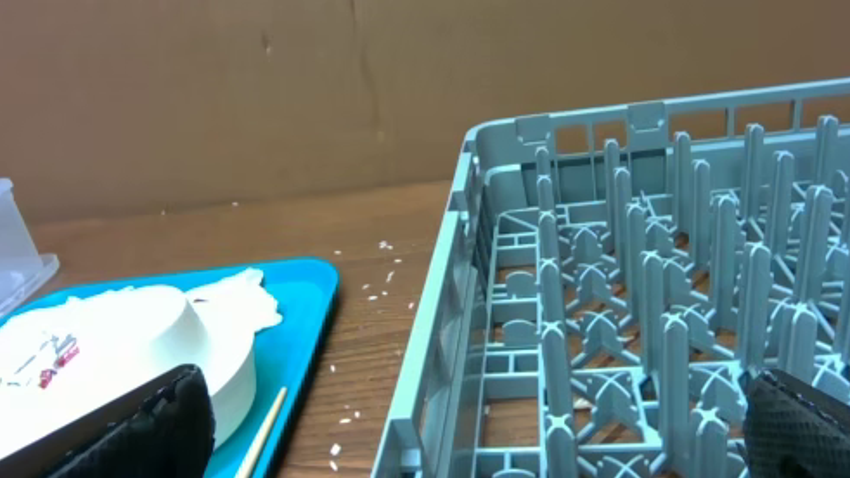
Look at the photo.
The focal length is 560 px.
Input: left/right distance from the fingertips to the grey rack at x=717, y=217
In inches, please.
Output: 5.7 inches right
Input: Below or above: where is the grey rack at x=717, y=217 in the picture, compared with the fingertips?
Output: above
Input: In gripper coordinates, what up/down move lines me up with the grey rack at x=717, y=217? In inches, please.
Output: 3.3 inches down
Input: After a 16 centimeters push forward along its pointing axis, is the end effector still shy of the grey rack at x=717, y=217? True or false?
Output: true
